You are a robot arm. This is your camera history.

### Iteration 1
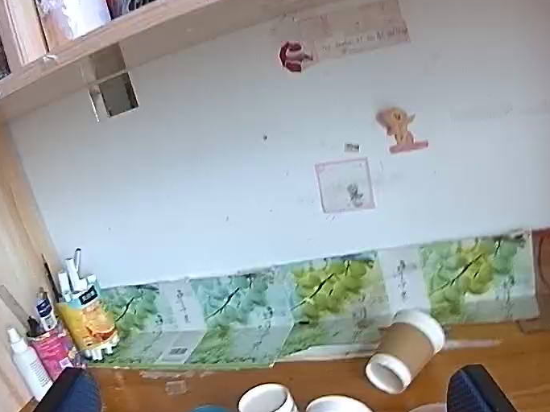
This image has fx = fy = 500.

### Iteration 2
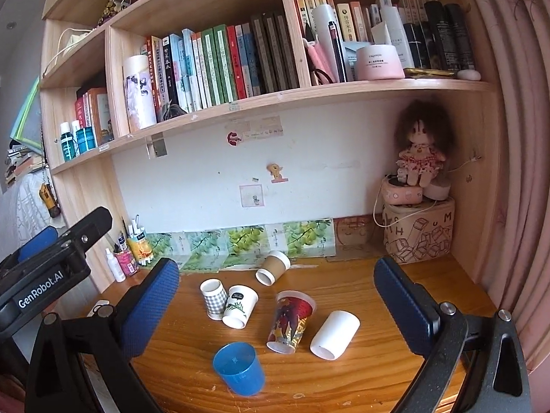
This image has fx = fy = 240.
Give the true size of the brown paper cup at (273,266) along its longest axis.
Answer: ~10.3 cm
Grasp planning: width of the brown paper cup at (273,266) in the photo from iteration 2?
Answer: ~6.2 cm
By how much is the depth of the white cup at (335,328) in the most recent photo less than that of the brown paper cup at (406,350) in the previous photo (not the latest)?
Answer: 17.7 cm
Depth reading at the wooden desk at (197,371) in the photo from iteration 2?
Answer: ~34.0 cm
